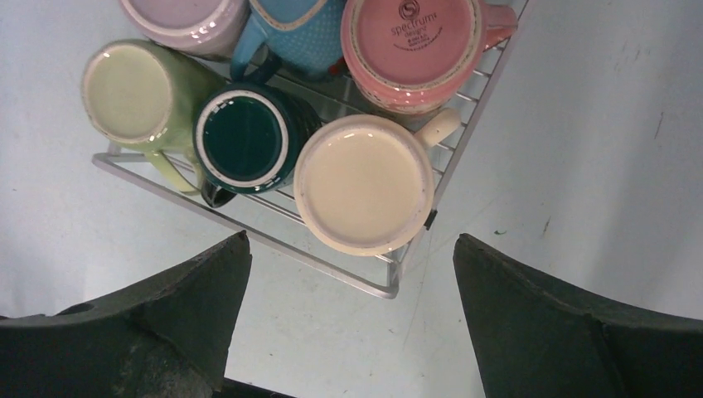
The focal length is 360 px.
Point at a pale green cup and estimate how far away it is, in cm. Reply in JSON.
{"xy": [147, 87], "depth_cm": 25.8}
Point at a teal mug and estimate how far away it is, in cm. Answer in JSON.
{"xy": [257, 123], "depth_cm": 25.6}
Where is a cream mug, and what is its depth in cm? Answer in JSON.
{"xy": [365, 178], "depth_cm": 25.3}
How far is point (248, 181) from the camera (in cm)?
26.2
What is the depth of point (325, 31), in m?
0.24
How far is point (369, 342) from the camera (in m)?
0.41
